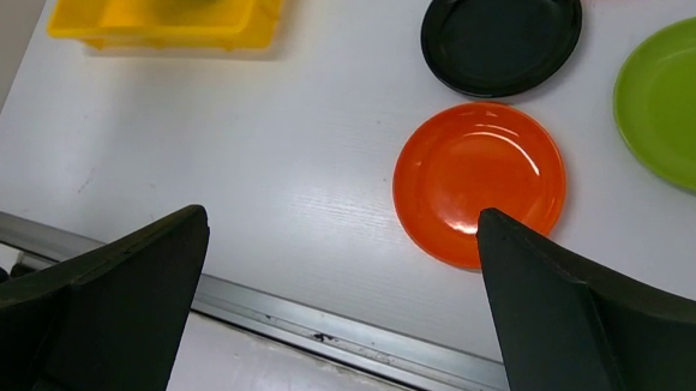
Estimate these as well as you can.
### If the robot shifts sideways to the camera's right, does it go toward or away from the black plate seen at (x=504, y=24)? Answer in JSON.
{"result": "toward"}

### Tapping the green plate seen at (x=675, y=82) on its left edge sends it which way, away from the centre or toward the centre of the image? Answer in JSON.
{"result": "away from the centre"}

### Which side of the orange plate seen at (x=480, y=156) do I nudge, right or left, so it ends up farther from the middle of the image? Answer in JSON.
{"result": "left"}

